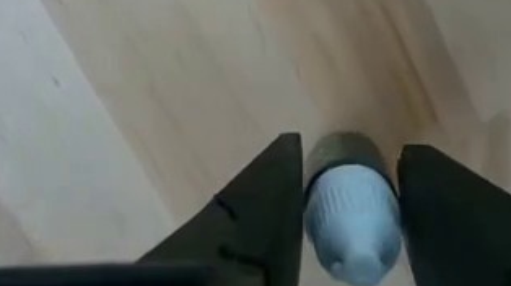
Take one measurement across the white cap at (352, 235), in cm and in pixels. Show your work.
Physical span ≈ 2.1 cm
Opposite edges: (352, 164), (352, 285)
Apparent span = 285 − 164 = 121 px
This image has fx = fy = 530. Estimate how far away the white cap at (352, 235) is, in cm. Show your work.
Depth = focal length × physical span ÷ apparent span = 530 × 2.1 ÷ 121 = 9.2 cm
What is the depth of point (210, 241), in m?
0.063
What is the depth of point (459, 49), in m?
0.125
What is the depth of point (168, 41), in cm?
12.4
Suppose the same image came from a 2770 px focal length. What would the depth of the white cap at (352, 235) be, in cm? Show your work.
Depth = focal length × physical span ÷ apparent span = 2770 × 2.1 ÷ 121 = 48.1 cm
